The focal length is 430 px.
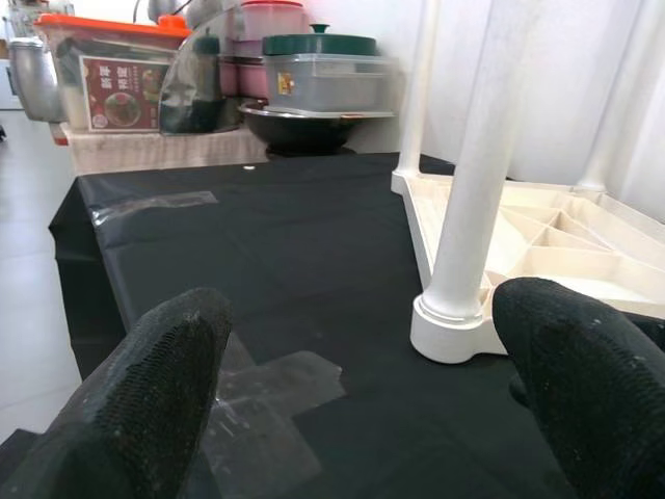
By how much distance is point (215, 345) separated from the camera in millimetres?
87

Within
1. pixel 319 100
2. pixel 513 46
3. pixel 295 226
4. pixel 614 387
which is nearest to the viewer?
pixel 614 387

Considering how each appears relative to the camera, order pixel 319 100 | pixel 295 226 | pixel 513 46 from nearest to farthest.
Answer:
pixel 513 46 < pixel 295 226 < pixel 319 100

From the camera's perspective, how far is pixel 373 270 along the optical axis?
0.485m

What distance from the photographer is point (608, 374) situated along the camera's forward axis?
67mm

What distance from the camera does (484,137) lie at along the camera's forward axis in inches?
11.78

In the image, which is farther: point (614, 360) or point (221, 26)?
point (221, 26)

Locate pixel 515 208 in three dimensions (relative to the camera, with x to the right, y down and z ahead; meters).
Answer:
(0.259, -0.058, 0.606)

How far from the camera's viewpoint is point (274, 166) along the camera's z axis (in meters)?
0.871

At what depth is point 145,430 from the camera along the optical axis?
6.2cm

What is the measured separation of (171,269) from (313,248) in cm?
16.7

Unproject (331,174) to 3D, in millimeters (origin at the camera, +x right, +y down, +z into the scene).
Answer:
(-9, -150, 854)

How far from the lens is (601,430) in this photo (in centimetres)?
6.7

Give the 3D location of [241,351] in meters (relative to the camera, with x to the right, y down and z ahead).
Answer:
(-0.076, 0.083, 0.337)

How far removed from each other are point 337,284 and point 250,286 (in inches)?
3.56

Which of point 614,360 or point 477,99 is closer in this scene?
point 614,360

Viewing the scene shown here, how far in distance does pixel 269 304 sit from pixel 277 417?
14.0cm

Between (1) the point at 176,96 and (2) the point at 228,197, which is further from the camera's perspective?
(1) the point at 176,96

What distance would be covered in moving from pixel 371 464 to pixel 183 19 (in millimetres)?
1372

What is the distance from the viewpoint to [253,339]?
13.88 inches

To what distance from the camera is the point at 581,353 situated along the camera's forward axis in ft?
0.240

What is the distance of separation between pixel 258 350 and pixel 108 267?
0.229 m

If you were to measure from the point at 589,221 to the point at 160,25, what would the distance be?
1.183 m
